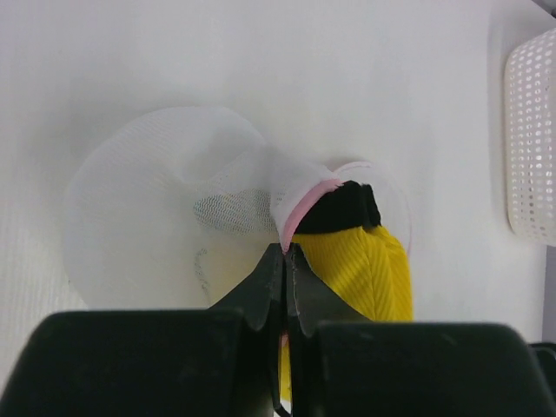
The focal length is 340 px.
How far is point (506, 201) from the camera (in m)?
0.53
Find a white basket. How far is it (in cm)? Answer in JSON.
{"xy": [530, 67], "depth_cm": 47.5}
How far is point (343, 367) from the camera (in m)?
0.03
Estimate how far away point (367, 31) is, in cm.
37.0
